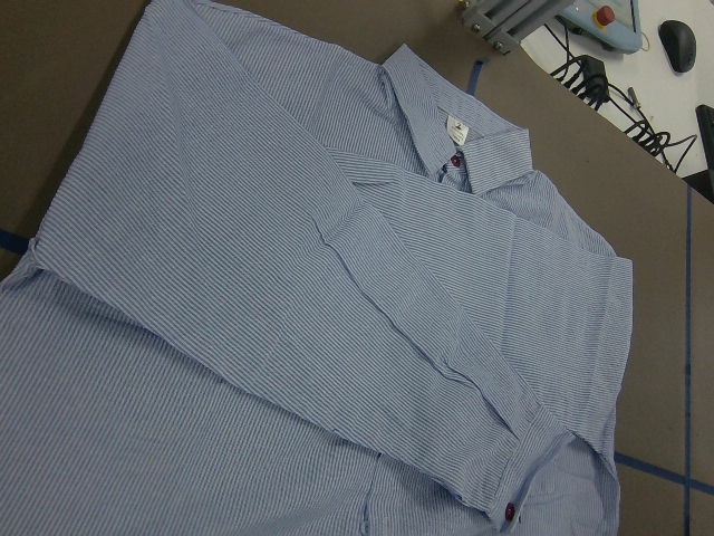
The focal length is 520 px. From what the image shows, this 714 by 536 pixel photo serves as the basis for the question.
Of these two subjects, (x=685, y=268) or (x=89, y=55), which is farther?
(x=685, y=268)

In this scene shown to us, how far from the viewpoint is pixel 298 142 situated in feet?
1.329

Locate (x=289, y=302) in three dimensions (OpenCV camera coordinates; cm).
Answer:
(-4.8, 2.2, 36.8)

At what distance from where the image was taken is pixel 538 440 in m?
0.456

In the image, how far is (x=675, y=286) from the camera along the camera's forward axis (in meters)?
0.662

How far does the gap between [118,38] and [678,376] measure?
0.677 meters

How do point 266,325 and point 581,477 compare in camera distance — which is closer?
point 266,325

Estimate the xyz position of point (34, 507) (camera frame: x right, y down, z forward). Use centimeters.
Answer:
(-17.1, 12.5, 27.3)

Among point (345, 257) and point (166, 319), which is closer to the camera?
point (166, 319)

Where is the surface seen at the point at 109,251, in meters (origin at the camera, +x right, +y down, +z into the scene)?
(-0.146, -0.011, 0.306)

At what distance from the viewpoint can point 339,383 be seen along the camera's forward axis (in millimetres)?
376

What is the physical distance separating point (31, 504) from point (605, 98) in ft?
2.933

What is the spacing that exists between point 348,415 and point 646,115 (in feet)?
2.791

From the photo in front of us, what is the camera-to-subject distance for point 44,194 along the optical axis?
0.311 m

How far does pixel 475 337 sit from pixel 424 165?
16.0 cm

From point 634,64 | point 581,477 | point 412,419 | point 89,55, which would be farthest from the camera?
point 634,64

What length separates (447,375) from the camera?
428mm

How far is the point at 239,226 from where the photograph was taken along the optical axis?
362 millimetres

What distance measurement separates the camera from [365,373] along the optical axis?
1.277 ft

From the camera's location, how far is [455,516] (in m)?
0.403

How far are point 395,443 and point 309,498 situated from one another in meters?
0.076

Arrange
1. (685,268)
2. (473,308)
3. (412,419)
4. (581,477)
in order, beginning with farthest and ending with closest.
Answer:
(685,268) > (581,477) > (473,308) > (412,419)

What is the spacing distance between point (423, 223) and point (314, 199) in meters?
0.108
